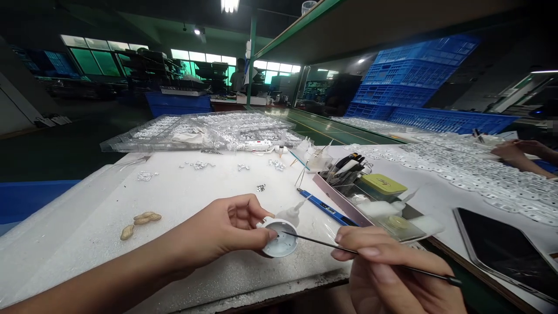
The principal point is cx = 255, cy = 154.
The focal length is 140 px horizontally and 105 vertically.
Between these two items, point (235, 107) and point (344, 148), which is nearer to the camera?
point (344, 148)

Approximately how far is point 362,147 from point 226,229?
651 millimetres

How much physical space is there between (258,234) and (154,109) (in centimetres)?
200.3

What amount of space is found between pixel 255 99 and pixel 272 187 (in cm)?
186.5

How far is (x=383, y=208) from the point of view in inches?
9.04

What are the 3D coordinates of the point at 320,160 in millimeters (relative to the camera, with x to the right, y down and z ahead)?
(183, 21, 386)

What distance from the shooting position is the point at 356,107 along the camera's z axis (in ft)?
5.095

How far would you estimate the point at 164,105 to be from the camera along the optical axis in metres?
1.546

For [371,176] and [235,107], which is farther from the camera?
[235,107]

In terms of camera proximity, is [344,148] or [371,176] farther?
[344,148]

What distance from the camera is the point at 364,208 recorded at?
231 millimetres

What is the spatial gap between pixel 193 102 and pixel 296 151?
1625 millimetres

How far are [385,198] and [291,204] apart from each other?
0.179m

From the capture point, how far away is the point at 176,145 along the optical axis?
426 mm

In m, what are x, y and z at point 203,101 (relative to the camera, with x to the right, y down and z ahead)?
(-0.621, -0.849, 1.624)

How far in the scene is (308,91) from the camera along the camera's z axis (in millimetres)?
6460

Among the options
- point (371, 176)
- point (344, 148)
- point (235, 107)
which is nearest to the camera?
point (371, 176)

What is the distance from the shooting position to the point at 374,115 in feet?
4.601

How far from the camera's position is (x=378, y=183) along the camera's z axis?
0.264 metres

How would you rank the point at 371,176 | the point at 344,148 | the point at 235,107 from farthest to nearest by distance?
the point at 235,107, the point at 344,148, the point at 371,176

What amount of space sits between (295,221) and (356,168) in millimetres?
180

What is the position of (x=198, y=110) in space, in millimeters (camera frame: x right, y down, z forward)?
(-722, -738, 1727)

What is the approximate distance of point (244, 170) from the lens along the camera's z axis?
1.164 feet
